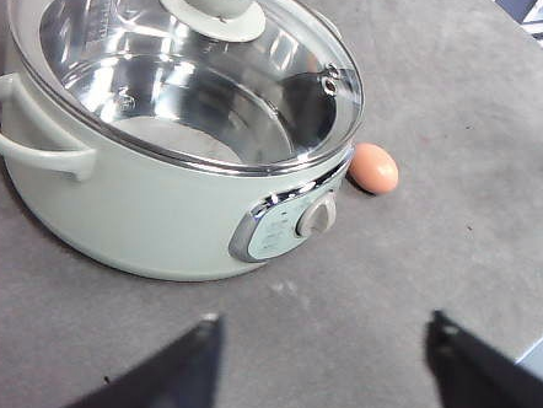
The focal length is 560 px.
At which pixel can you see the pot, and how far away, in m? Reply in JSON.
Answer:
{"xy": [134, 200], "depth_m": 0.345}

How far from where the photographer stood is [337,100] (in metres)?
0.426

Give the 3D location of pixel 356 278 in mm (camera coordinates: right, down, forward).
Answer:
(74, 65, 479)

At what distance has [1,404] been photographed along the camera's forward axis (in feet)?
1.134

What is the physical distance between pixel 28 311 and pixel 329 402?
214 mm

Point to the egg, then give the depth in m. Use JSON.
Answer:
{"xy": [375, 167], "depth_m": 0.541}

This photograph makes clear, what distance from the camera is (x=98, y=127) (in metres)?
0.320

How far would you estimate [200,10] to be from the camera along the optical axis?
35.7 centimetres

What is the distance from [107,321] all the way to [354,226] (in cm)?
23.4

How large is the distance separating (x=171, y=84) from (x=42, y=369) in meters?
0.253

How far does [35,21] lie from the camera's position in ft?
1.200

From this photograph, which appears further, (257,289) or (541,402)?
(257,289)

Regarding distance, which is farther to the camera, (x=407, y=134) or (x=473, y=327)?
(x=407, y=134)

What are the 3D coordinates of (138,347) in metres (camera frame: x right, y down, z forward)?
(-0.091, 0.098, 0.391)

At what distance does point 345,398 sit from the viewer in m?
0.401

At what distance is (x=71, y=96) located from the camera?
12.86 inches

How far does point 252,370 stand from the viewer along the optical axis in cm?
39.6

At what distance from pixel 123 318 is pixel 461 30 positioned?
727 mm

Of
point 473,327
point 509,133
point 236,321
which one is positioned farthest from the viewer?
point 509,133
